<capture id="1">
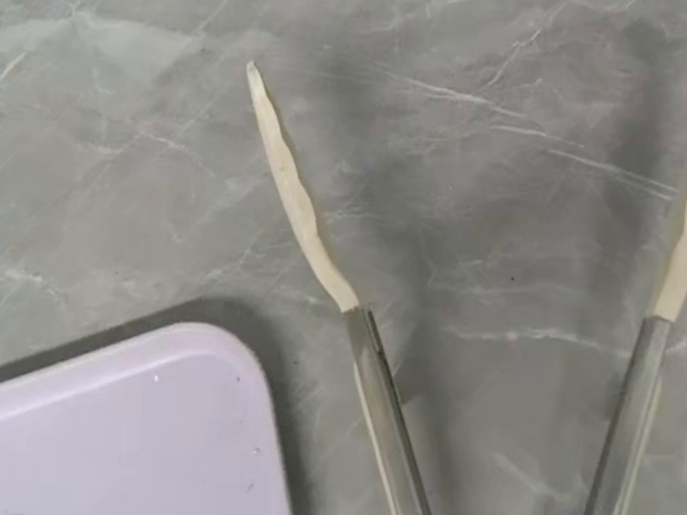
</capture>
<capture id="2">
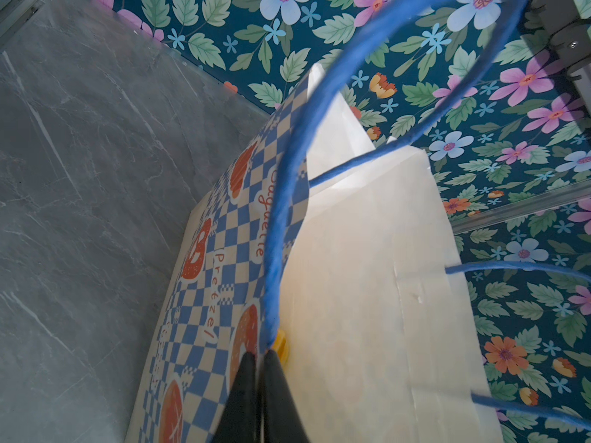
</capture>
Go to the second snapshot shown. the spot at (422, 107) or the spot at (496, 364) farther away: the spot at (496, 364)
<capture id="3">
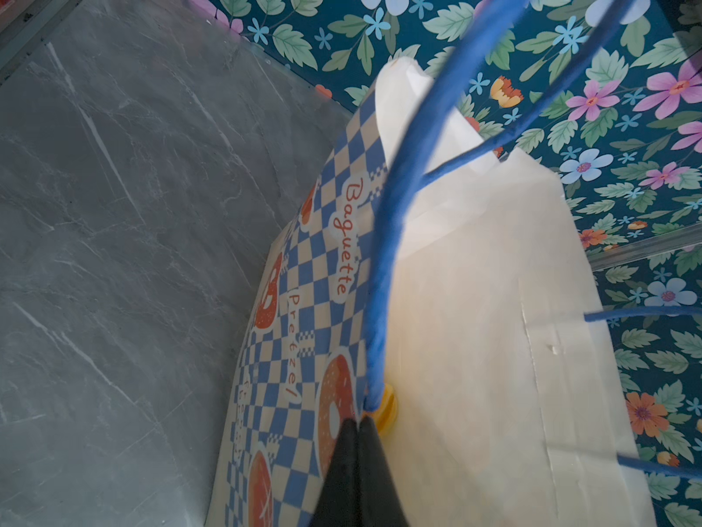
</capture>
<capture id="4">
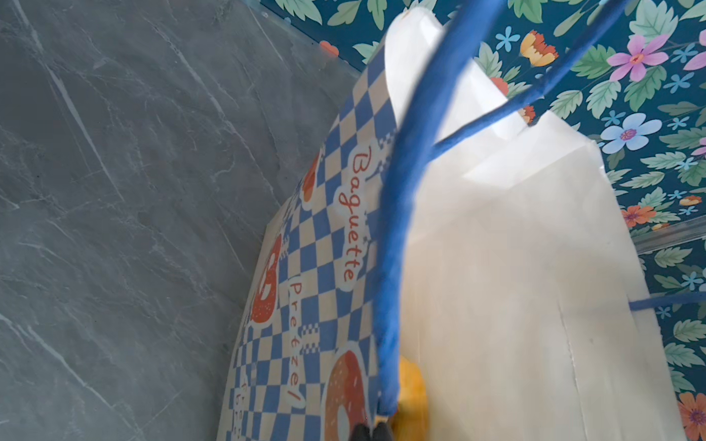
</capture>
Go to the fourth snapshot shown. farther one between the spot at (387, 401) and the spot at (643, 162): the spot at (643, 162)
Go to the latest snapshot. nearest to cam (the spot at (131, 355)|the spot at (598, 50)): the spot at (131, 355)
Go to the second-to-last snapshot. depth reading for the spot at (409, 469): 6.9 cm
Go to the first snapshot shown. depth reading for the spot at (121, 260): 30.0 cm
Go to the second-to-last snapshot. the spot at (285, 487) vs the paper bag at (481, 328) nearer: the spot at (285, 487)
